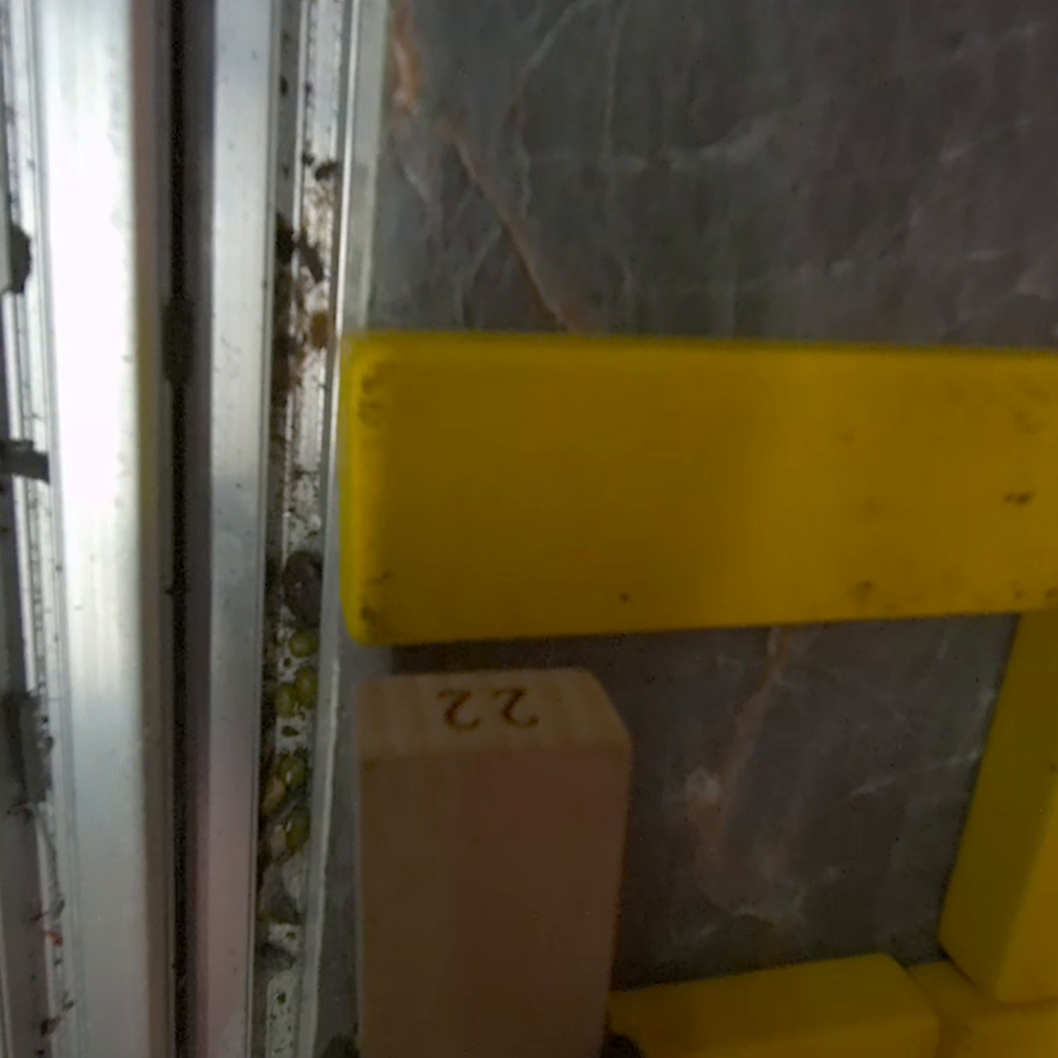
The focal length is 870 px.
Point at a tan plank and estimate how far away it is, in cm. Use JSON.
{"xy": [487, 918], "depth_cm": 8.3}
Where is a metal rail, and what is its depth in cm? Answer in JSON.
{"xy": [102, 520], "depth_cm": 9.7}
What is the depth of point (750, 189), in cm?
9.9
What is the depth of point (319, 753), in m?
0.115
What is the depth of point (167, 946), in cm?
12.0
